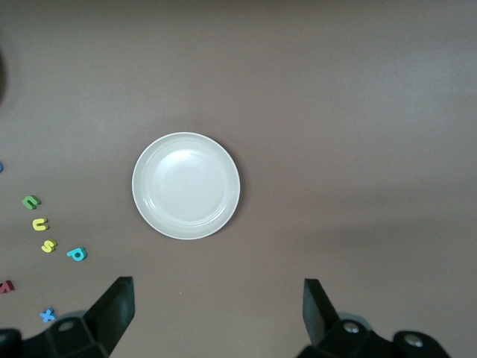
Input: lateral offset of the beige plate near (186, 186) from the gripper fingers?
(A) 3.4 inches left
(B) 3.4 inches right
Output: (A) 3.4 inches left
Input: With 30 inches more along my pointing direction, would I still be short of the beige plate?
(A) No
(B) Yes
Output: (A) No
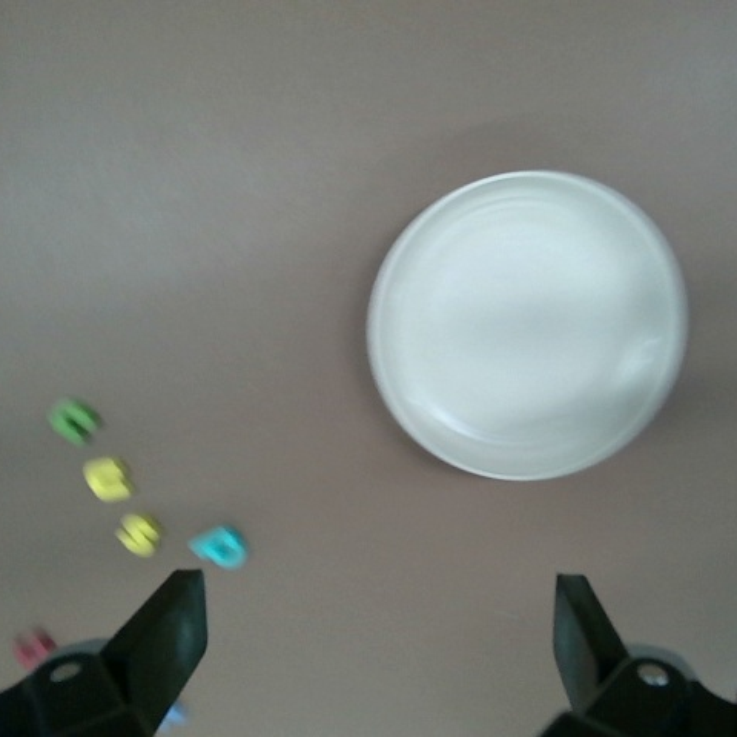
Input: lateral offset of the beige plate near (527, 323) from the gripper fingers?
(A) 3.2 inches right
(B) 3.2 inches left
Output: (A) 3.2 inches right
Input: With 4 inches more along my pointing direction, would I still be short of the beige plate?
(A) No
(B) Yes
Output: (B) Yes
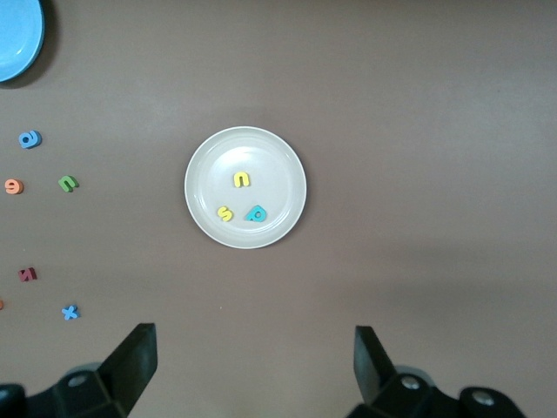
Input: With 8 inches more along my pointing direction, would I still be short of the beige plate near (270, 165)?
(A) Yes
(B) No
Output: (A) Yes
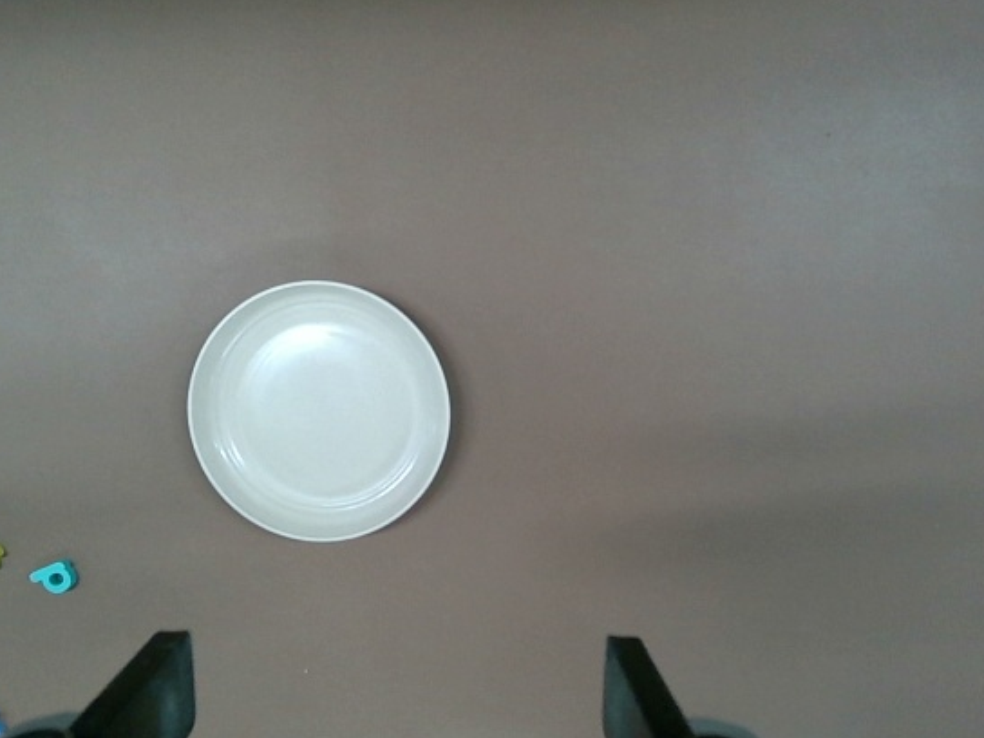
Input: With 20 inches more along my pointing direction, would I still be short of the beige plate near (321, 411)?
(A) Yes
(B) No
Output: (B) No
